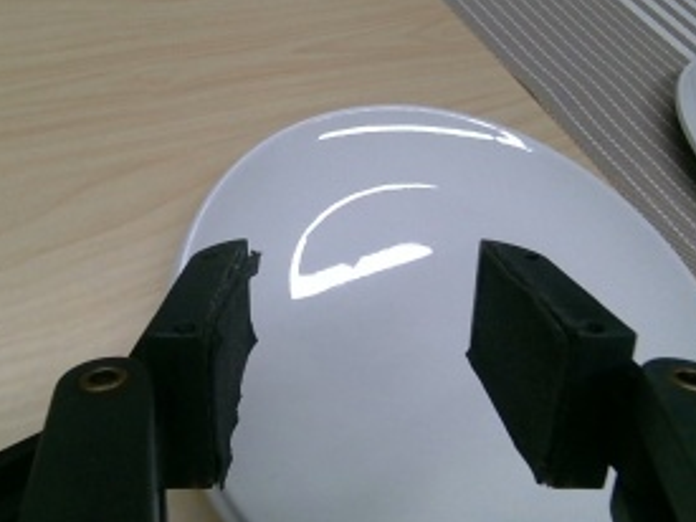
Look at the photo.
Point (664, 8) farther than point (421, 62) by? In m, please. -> ~0.111 m.
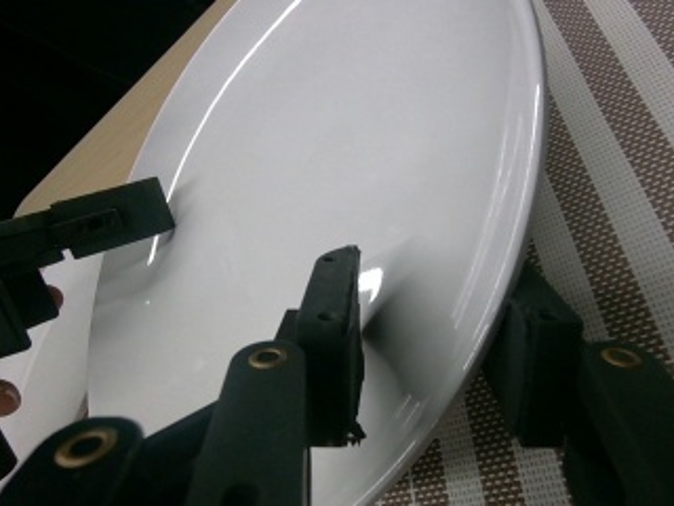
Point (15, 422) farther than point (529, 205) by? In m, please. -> ~0.311 m.
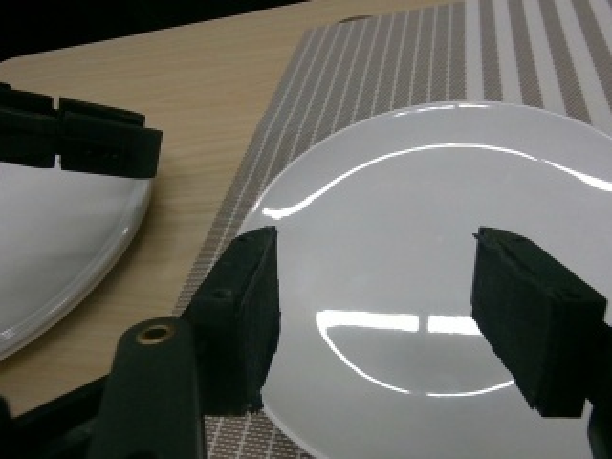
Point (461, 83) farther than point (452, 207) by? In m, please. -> ~0.068 m.
